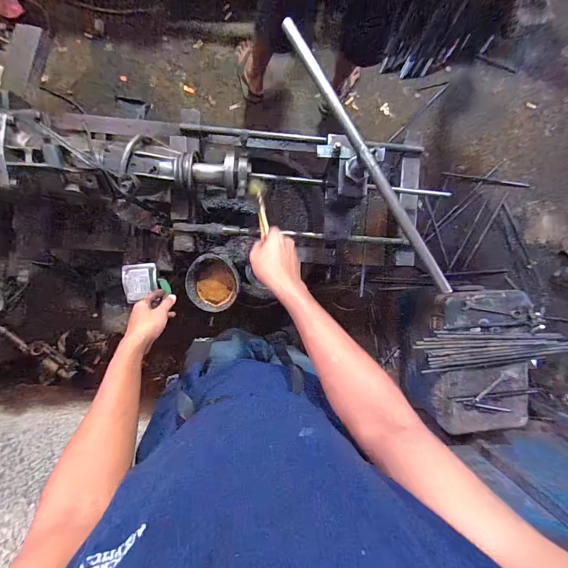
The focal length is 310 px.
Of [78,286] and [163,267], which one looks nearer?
[163,267]

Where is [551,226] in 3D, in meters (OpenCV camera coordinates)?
(1.286, -0.279, 1.497)

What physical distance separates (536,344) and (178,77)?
1684 mm

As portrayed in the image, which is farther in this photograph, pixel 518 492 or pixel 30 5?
pixel 30 5

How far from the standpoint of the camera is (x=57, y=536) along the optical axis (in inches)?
10.88

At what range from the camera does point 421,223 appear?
1414 mm

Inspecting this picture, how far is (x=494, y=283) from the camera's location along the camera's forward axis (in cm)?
139.5

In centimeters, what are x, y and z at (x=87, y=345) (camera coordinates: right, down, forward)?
(-80.9, 25.5, 128.4)

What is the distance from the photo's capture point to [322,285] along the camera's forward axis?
1.33 metres

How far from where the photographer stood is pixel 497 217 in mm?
1499

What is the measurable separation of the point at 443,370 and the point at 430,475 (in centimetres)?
86.9

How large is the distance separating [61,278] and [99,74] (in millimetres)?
835

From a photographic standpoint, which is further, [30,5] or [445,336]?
[30,5]

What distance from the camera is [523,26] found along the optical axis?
136.6 centimetres

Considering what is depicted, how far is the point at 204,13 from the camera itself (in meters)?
1.28

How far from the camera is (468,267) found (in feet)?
4.66

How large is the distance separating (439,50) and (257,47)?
78.1cm

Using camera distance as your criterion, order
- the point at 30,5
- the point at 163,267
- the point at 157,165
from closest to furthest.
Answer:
the point at 157,165
the point at 163,267
the point at 30,5

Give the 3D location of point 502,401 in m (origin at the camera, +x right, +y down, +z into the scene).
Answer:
(0.761, 0.410, 1.085)

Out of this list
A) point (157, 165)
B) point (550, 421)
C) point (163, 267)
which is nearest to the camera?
point (157, 165)

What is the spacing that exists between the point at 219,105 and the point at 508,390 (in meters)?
1.57

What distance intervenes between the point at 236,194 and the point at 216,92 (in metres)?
0.99

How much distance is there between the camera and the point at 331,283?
130.2 centimetres
